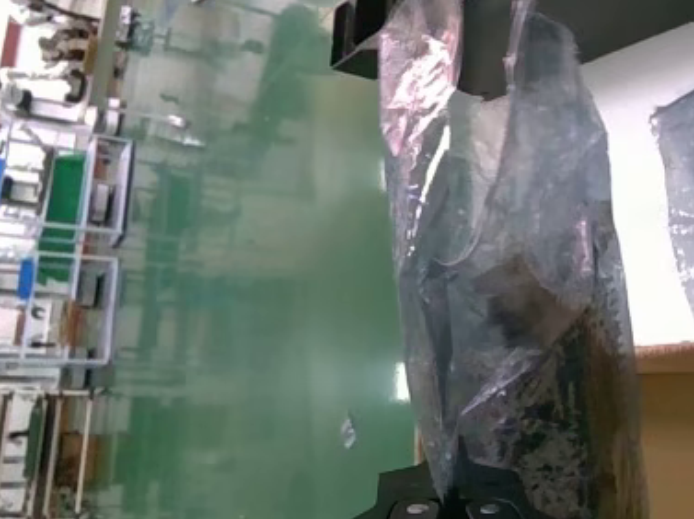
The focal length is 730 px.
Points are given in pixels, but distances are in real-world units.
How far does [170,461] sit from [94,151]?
296.6cm

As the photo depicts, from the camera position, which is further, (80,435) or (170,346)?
(80,435)

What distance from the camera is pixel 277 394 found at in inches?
123.41

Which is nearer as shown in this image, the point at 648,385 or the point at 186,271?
the point at 648,385

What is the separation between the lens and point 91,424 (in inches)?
237.37

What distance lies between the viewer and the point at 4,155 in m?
5.877

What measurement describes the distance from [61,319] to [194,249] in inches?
86.90

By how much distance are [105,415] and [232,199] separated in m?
2.890

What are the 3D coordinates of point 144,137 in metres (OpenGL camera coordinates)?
(-1.719, 1.056, -6.296)

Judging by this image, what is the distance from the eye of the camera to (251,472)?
3.273 metres

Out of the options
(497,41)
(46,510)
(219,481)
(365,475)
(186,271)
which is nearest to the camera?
(497,41)

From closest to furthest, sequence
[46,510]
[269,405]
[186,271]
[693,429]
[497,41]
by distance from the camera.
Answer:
[693,429] → [497,41] → [269,405] → [186,271] → [46,510]

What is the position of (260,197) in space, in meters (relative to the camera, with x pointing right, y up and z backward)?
(-0.419, 0.309, -3.610)

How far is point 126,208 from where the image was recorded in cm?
625.6

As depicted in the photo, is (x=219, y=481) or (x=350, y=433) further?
(x=219, y=481)

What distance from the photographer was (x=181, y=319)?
4.551 m

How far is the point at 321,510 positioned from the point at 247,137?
203.2 centimetres

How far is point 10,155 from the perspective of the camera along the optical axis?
19.943ft

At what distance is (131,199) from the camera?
6360 millimetres

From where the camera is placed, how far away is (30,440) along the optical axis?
19.045 ft

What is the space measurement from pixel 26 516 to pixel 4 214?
226.5 centimetres

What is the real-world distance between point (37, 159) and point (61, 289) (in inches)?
43.57

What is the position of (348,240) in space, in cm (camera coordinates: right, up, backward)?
(1.2, 7.6, -273.4)
